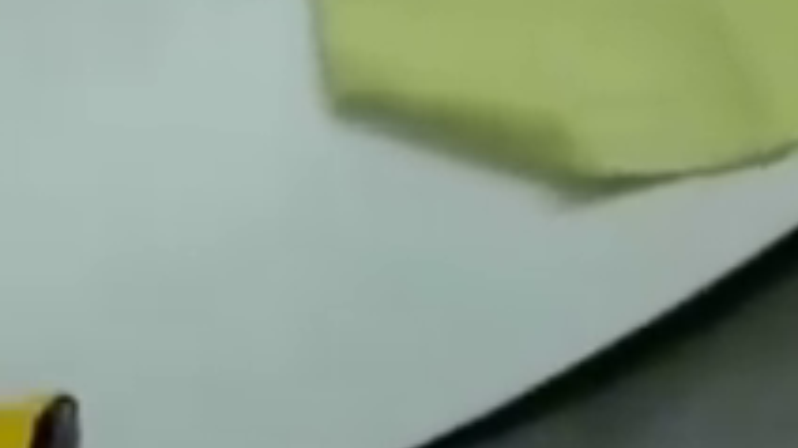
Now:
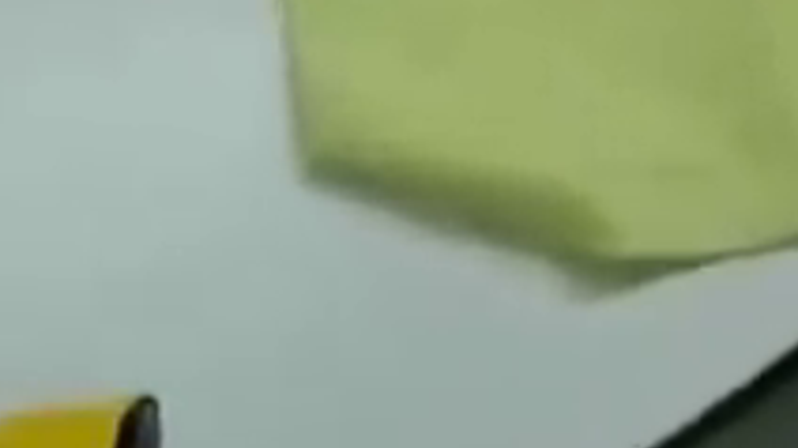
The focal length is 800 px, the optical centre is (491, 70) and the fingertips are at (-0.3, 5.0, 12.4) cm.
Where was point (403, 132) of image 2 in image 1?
[413, 81]
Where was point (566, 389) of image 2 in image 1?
[551, 286]
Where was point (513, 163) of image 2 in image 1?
[505, 100]
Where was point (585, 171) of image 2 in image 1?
[569, 105]
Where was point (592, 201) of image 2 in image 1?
[575, 129]
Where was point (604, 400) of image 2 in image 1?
[584, 296]
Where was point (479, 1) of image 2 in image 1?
out of view
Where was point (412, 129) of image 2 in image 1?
[421, 78]
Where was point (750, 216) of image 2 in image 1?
[716, 141]
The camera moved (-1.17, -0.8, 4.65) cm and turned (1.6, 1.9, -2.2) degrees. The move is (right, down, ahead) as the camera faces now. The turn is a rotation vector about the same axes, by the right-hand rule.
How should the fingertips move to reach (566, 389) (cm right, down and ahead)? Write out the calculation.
Match in image 1: (551, 286)
Lens distortion: too large to triangulate
Estimated depth ~ 20.1 cm
Right of the camera ~ 2.0 cm
Down from the camera ~ 8.5 cm
From the fingertips = (right, down, depth) - fingertips = (2.0, 8.5, 20.1) - (-0.3, 5.0, 12.4) = (2.3, 3.5, 7.7) cm
Would closing now pinch that exact spot? no
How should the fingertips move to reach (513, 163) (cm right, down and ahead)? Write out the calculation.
Match in image 1: (505, 100)
Lens distortion: small
Without the rotation = (505, 100) rotated by (-1.6, -1.9, 2.2) degrees = (477, 122)
Shift in y = 122 - 163 = -41 px
Pixels from centre = 122 - 70 = 52 px
Depth = (focal length * move down - pixels from centre * move ahead) / shift = (800 * (-0.8) - 52 * 4.65) / (-41) = (-640 - 241.8) / (-41) = -881.8 / (-41) = 21.5 cm
Right of the camera = (x - centre x) * depth / focal length = (513 - 491) * 21.5 / 800 = 0.6 cm
Down from the camera = (y - centre y) * depth / focal length = (163 - 70) * 21.5 / 800 = 2.5 cm
From the fingertips = (right, down, depth) - fingertips = (0.6, 2.5, 21.5) - (-0.3, 5.0, 12.4) = (0.9, -2.5, 9.1) cm
Would closing now pinch that exact spot? no
